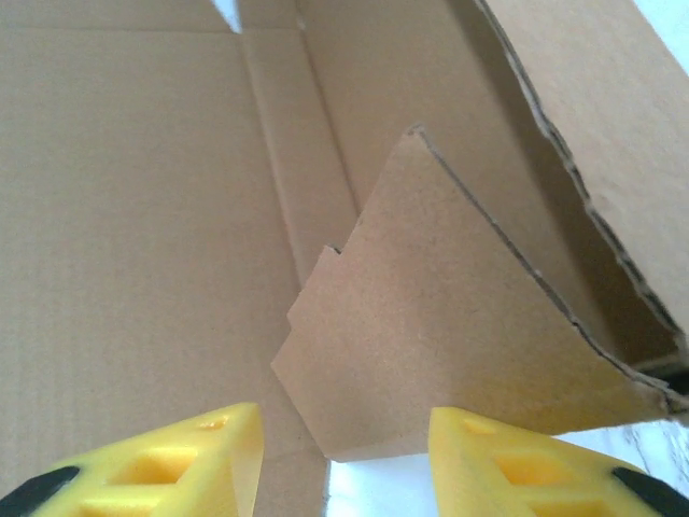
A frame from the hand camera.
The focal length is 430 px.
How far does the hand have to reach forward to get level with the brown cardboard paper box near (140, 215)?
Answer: around 5.4 in
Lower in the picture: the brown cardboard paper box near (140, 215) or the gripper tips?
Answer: the gripper tips
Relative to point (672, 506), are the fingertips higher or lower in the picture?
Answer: higher
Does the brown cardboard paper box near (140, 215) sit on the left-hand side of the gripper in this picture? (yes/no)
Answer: yes
